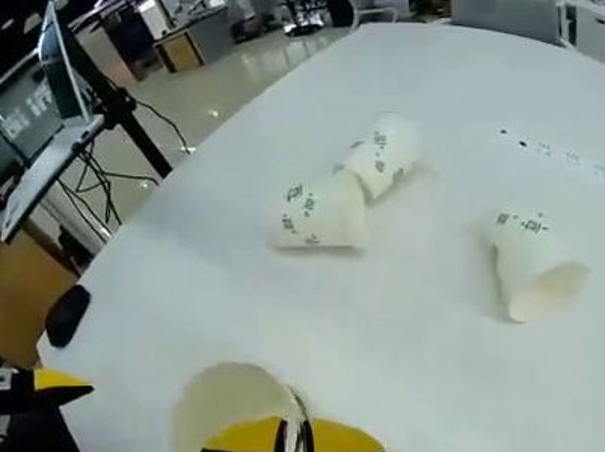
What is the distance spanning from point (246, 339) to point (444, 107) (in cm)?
42.0

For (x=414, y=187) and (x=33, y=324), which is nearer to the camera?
(x=414, y=187)

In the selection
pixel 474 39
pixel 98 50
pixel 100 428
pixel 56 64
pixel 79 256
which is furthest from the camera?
pixel 98 50

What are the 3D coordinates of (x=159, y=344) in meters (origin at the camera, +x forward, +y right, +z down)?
(0.289, -0.150, 0.121)

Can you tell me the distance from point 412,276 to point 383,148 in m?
0.126

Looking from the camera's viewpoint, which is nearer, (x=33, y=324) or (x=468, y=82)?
(x=468, y=82)

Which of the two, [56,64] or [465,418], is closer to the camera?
[465,418]

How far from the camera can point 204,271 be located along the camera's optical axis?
0.338 m

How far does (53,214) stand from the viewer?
4.033 ft

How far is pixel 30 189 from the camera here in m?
0.406

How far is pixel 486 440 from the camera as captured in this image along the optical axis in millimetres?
154

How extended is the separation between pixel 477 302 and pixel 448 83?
0.417m

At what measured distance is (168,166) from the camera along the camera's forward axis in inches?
26.94

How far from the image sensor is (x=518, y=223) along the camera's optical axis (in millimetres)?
197

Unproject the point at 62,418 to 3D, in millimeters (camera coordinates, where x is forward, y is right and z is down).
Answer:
(249, -297, 227)

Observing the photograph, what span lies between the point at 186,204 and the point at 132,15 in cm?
595.2

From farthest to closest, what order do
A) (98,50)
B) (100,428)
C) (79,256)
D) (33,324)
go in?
(98,50) > (79,256) > (33,324) > (100,428)

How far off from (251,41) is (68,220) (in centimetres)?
389.4

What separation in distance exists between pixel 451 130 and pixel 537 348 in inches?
11.79

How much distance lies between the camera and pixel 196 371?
0.256 metres

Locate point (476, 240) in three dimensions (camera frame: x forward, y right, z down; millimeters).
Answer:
(265, 163, 10)

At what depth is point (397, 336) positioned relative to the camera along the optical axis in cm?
22.9

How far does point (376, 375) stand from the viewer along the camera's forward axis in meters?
0.214
